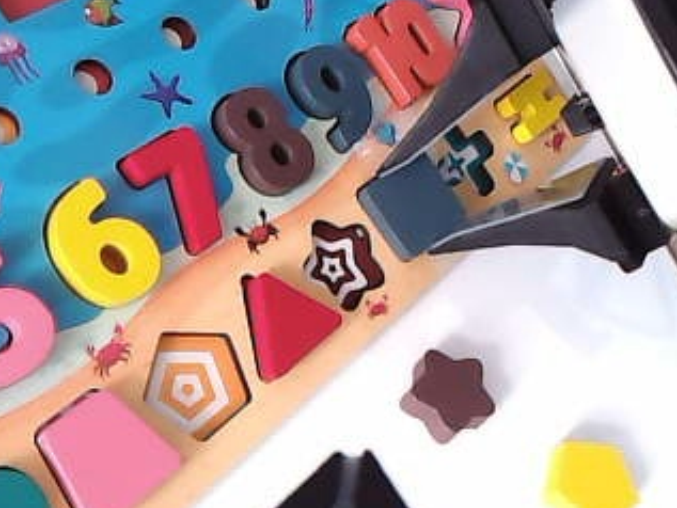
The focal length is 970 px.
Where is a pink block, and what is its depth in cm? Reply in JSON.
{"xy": [107, 459], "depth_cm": 30.4}
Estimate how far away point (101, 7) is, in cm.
35.4
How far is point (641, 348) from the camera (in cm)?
44.6
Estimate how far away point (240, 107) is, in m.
0.365
